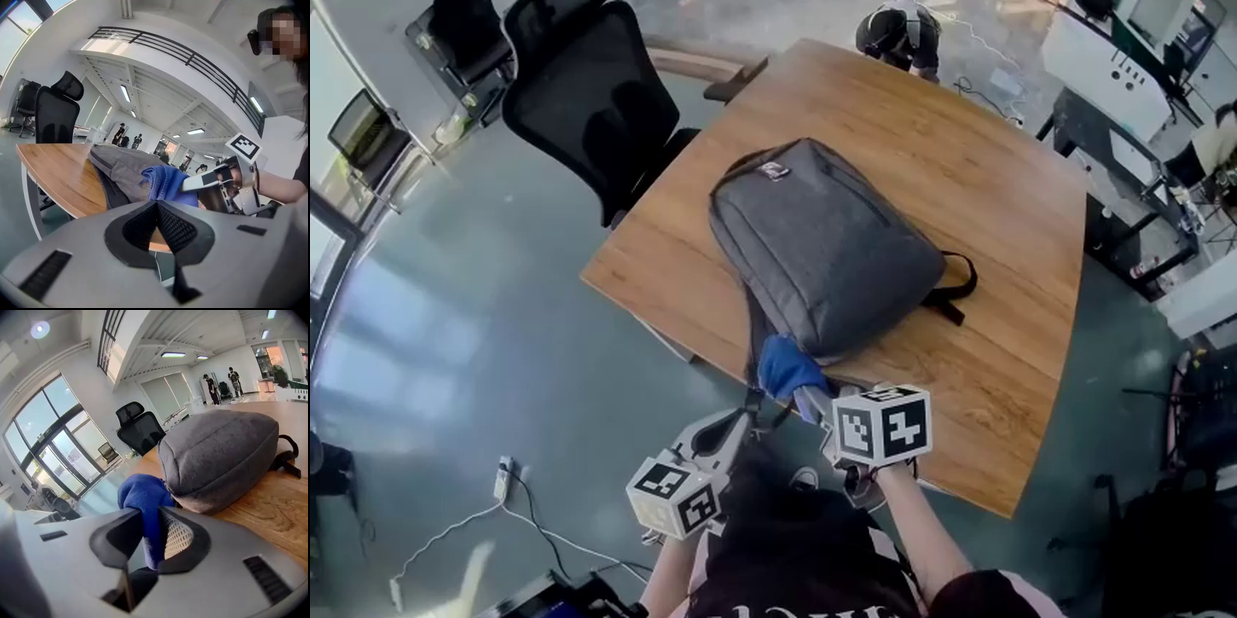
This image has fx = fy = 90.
<question>Which is nearer to us in this shot, the backpack located at column 222, row 454 or the point at column 148, row 408? Tell me briefly.</question>
<answer>Looks like the backpack located at column 222, row 454.</answer>
<question>Depth of the point at column 113, row 436 from the viewer? Roughly is fine. Tell me briefly.</question>
<answer>Estimated at 10 ft.</answer>
<question>Let me know the depth of the point at column 87, row 437. Roughly is fine. Tell me briefly.</question>
<answer>About 9 ft.</answer>
<question>From where the camera sits, does the point at column 191, row 381 lie nearer than the blue cloth located at column 142, row 496?</question>
<answer>No</answer>
